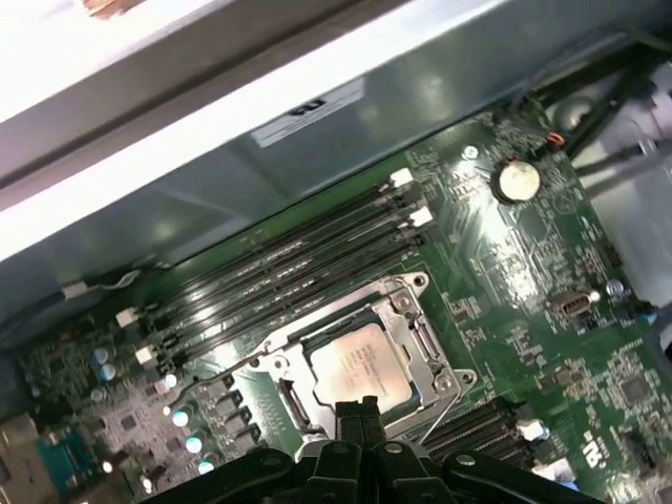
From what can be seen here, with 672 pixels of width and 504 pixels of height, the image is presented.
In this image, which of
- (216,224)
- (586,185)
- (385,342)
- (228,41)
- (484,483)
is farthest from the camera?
(586,185)

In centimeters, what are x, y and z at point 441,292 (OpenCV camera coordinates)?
(5.5, 1.8, 21.2)

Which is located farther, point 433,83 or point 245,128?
point 433,83

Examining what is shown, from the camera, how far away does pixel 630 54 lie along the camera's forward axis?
0.712 ft

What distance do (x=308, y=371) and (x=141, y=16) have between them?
0.217m

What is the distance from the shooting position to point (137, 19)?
23.4 cm

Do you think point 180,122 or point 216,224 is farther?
point 216,224

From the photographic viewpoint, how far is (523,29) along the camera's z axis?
123mm

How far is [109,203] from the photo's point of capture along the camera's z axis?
6.5cm

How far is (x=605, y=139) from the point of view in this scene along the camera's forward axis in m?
0.227

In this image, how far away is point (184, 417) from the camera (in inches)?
8.17

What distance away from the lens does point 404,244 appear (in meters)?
0.207

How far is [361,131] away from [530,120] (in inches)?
4.47

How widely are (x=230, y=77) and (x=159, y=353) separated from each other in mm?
173

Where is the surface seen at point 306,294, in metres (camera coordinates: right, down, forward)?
(-0.014, 0.019, 0.212)

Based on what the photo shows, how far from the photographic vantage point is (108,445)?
216 mm

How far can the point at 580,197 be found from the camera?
211 mm

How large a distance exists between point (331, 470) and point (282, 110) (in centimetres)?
7.9

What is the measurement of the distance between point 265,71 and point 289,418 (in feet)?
0.617

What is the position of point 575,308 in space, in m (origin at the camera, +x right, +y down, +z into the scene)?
(0.117, 0.025, 0.199)

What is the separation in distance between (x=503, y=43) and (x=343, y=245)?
113 millimetres

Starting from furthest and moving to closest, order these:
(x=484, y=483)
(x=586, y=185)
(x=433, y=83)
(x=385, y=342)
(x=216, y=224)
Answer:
(x=586, y=185) → (x=385, y=342) → (x=216, y=224) → (x=433, y=83) → (x=484, y=483)
